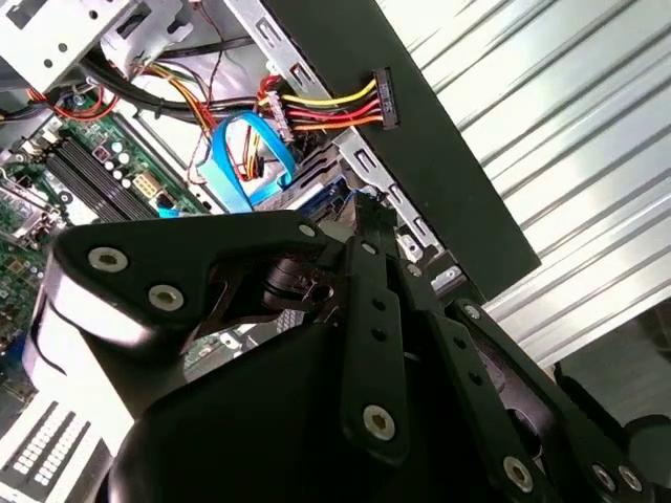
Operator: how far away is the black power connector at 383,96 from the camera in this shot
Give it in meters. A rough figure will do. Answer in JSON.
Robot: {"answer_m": 0.17}
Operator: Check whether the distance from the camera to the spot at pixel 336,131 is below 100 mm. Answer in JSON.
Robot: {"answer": false}
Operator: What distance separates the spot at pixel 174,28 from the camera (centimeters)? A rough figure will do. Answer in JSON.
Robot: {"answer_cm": 27}
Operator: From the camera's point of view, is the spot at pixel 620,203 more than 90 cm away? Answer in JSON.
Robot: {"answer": false}
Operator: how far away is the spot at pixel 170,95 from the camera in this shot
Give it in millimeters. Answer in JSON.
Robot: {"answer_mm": 332}
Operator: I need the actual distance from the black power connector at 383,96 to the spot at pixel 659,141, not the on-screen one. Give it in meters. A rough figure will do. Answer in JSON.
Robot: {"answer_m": 0.35}
